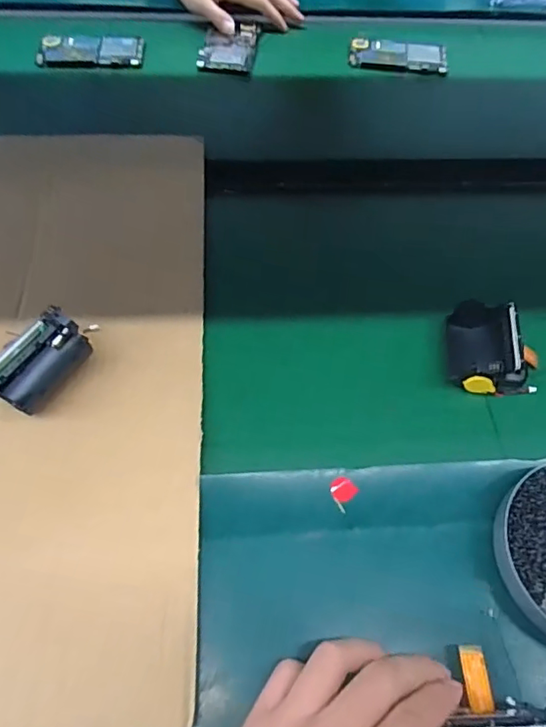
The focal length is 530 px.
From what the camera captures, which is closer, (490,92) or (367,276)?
(367,276)

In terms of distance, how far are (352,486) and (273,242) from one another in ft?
0.76

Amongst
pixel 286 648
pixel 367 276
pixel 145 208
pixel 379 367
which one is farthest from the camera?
pixel 145 208

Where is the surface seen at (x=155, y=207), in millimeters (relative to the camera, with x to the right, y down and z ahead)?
(-117, -156, 529)

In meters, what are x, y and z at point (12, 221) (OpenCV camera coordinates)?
(-0.233, -0.128, 0.483)

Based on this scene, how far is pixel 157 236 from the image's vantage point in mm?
521

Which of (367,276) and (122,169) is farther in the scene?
(122,169)

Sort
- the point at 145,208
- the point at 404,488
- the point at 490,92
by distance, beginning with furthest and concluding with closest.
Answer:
the point at 490,92 > the point at 145,208 > the point at 404,488

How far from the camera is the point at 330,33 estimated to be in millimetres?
686

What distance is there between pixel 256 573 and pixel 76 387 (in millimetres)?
187

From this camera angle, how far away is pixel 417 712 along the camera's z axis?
0.839 ft

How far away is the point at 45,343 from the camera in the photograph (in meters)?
0.40

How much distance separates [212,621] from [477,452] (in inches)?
8.51

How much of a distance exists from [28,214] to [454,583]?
462 millimetres

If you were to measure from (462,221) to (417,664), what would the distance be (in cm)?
42.0

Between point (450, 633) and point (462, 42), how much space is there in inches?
27.99

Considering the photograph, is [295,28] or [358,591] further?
[295,28]

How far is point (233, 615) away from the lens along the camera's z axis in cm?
32.0

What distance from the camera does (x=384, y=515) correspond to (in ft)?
1.14

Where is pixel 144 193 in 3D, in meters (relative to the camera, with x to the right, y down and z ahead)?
(-0.127, -0.169, 0.529)

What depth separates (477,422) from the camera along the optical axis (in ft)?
1.29

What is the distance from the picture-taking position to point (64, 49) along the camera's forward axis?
639 mm

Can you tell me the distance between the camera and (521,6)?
29.38 inches
